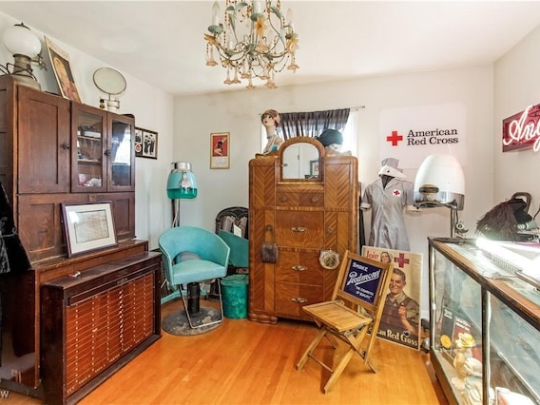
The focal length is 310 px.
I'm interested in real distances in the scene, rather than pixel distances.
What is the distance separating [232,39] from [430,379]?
290 cm

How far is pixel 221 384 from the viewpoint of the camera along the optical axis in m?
2.11

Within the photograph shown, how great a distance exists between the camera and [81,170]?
2363mm

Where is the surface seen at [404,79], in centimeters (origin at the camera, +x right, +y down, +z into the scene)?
(141, -129, 328)

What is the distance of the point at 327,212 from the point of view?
2.86 m

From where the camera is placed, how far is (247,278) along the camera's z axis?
11.1 ft

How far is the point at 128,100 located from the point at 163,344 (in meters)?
2.49

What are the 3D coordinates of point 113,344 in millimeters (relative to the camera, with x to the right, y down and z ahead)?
(-1131, 1026, 2196)

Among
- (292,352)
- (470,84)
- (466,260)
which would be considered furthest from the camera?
(470,84)

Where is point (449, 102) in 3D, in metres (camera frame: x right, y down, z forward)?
(1.79, -1.01, 3.16)

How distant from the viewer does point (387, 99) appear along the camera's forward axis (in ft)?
10.9

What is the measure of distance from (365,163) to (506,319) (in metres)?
2.13

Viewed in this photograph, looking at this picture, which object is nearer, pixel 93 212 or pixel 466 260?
pixel 466 260

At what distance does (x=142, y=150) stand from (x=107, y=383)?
233cm

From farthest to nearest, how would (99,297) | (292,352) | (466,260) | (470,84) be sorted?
(470,84), (292,352), (99,297), (466,260)

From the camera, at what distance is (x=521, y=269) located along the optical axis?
53.2 inches

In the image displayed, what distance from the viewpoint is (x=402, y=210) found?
124 inches

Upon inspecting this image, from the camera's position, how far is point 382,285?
228 cm

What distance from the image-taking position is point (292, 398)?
1978 millimetres

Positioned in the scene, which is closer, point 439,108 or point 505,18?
point 505,18

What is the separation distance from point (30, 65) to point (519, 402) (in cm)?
336

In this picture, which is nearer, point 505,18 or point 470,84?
point 505,18

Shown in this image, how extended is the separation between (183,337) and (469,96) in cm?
357
